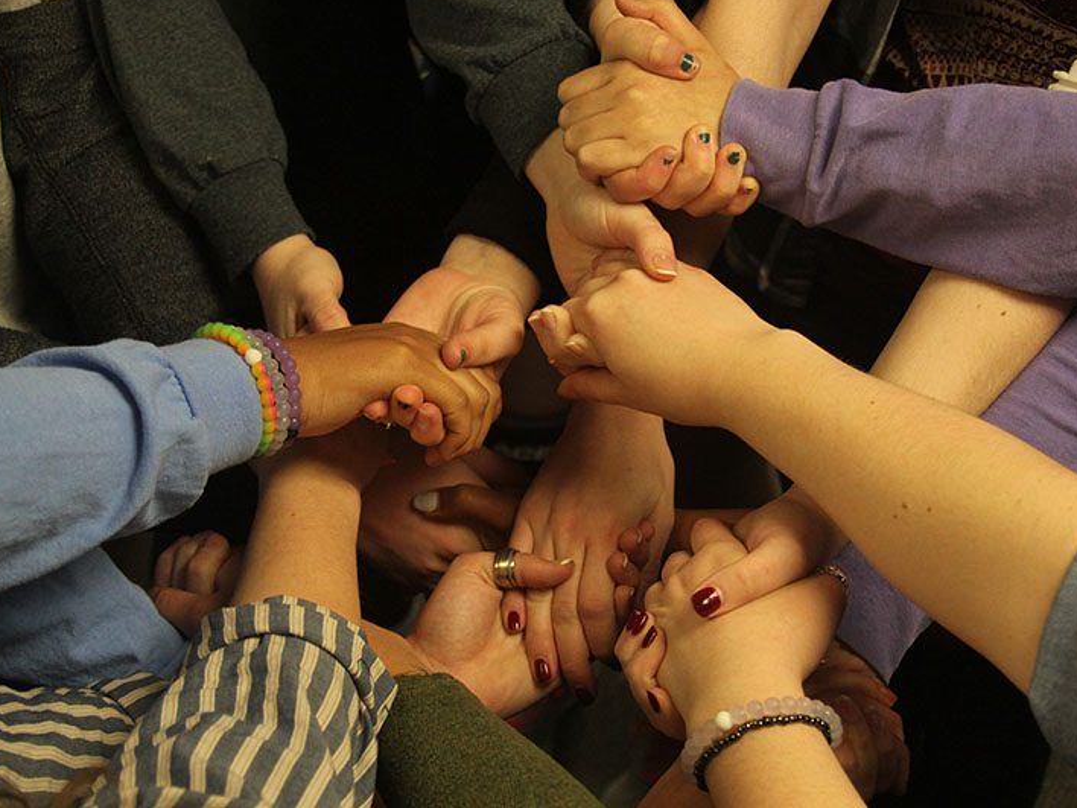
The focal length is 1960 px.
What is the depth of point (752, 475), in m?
1.136
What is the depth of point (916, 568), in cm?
78.4
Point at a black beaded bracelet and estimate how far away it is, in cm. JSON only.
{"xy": [747, 729], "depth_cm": 82.3}
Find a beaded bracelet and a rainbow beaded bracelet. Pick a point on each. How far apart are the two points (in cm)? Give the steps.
Beaded bracelet: pixel (750, 723), depth ≈ 82.3 cm
Rainbow beaded bracelet: pixel (266, 381), depth ≈ 89.8 cm
Offset across the image ≈ 25.5 cm
Depth offset = 89.8 - 82.3 = 7.5 cm
Distance = √(offset across the image² + depth offset²) = √(25.5² + 7.5²) = 26.6 cm
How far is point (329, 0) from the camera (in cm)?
116.9
